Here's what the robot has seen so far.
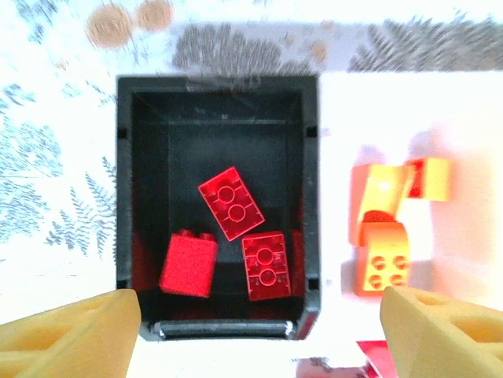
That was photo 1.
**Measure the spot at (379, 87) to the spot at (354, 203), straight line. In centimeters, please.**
9.4 cm.

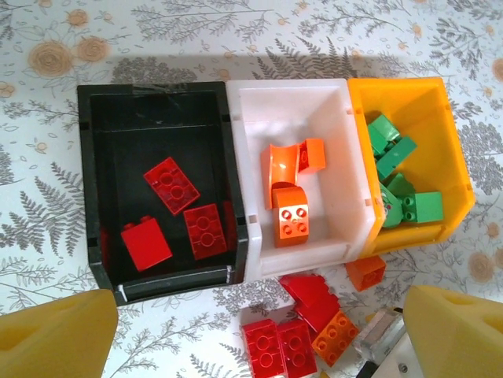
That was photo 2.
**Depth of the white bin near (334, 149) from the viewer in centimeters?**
31.7 cm.

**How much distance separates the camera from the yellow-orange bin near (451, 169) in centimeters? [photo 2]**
32.2 cm.

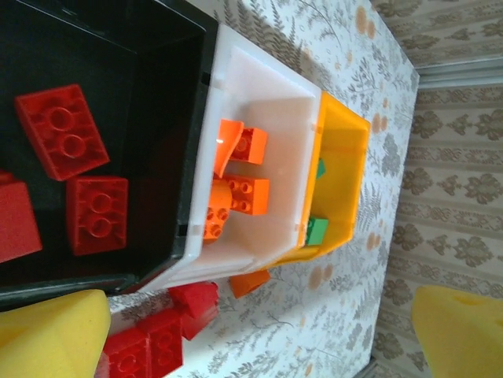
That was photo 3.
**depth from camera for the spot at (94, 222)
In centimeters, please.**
19.3 cm.

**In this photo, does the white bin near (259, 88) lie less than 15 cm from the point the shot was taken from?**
No.

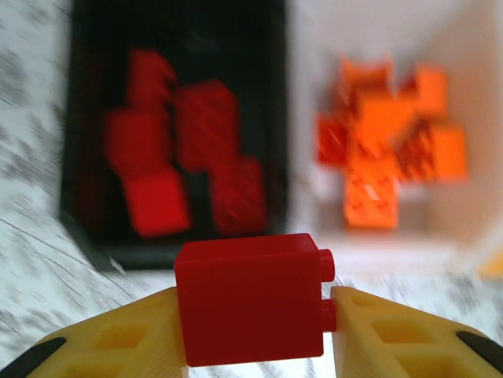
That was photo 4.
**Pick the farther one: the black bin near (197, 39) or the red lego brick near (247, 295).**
The black bin.

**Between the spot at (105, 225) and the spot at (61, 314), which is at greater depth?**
The spot at (61, 314).

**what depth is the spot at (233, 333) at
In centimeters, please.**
8.0 cm.

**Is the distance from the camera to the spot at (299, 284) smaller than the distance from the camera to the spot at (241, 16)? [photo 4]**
Yes.

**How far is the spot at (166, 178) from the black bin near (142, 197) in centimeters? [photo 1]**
5.5 cm.

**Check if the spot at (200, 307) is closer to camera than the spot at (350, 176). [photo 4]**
Yes.

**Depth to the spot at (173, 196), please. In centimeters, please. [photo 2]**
29.6 cm.

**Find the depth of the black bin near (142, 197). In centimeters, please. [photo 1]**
19.7 cm.

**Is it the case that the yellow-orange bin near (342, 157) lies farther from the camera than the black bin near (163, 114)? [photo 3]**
Yes.

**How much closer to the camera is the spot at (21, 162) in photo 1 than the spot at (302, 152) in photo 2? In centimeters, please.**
7.6 cm.

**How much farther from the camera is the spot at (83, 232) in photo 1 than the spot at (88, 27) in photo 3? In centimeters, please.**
6.8 cm.

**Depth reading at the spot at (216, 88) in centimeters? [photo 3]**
18.2 cm.

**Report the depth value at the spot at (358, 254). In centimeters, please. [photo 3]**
59.1 cm.

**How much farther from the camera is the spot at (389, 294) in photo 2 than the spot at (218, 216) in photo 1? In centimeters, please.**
12.2 cm.

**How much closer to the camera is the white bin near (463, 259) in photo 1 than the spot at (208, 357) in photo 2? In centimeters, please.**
8.3 cm.

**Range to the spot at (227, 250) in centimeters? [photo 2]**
29.5 cm.

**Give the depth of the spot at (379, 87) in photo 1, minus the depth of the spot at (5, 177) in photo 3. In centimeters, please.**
2.9 cm.

